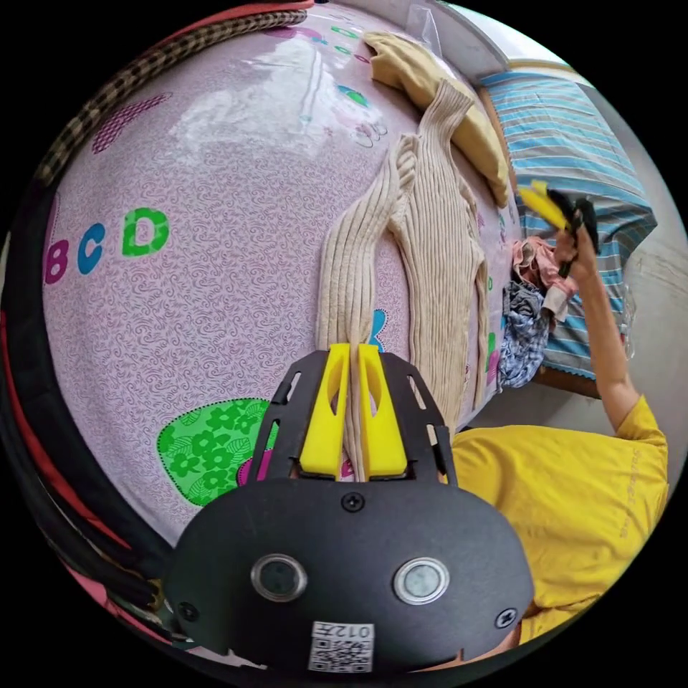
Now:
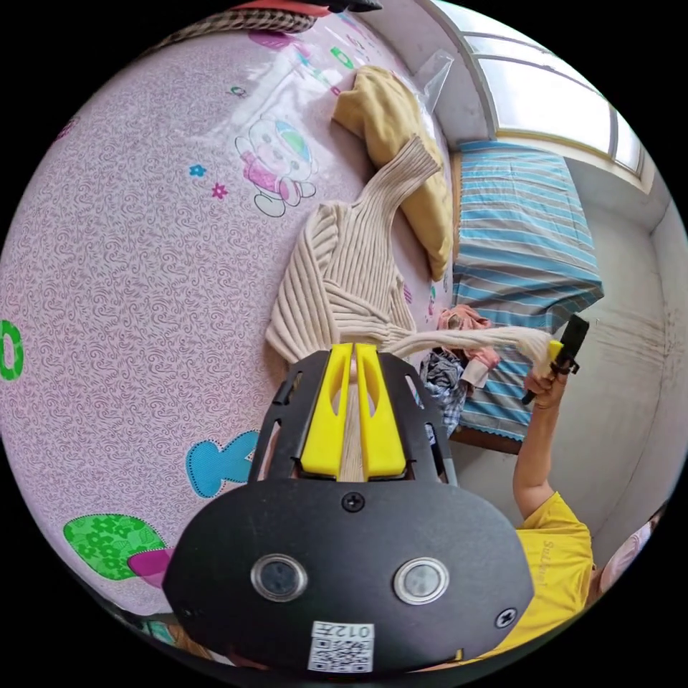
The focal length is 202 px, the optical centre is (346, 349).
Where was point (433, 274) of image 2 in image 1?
[498, 201]
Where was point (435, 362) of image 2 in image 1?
[516, 291]
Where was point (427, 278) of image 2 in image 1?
[493, 205]
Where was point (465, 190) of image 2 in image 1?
[504, 122]
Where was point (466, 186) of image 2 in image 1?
[503, 119]
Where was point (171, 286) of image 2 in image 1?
[312, 186]
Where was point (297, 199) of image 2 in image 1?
[377, 136]
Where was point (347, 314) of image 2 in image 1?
[437, 219]
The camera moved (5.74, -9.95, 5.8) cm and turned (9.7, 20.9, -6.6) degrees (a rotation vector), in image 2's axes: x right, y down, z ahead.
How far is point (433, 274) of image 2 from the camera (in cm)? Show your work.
Match in image 1: (498, 201)
Lens distortion: too large to triangulate
Depth: about 66.3 cm
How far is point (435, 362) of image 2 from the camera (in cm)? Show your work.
Match in image 1: (516, 291)
Lens distortion: too large to triangulate
Depth: about 80.1 cm
